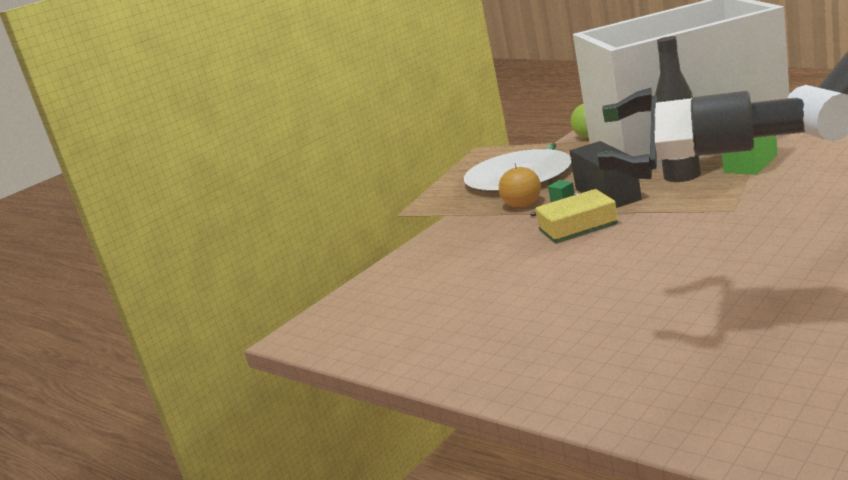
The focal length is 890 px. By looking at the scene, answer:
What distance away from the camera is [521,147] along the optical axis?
180.8cm

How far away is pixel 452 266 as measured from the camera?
1.355m

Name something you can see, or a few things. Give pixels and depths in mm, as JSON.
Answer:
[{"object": "plate", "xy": [528, 158], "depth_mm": 1706}, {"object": "cube", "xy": [560, 190], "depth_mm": 1469}]

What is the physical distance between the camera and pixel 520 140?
4052mm

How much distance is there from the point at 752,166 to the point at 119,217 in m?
1.004

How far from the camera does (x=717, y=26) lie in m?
1.464

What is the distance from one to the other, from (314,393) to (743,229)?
35.02 inches

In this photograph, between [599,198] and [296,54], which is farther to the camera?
[296,54]

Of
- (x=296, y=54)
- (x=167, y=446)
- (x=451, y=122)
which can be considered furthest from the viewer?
(x=167, y=446)

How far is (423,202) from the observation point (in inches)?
64.48

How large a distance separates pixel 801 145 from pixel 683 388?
0.727m

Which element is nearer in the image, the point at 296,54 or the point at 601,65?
the point at 601,65

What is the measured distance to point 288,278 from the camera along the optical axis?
1675mm

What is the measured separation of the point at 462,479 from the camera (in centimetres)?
193.5

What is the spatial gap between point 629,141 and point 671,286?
42.7 centimetres

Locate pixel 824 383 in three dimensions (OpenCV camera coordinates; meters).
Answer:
(0.404, 0.145, 0.900)

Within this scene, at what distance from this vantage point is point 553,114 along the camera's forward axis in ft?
14.157

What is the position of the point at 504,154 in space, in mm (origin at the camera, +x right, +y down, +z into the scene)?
(157, -167, 1737)
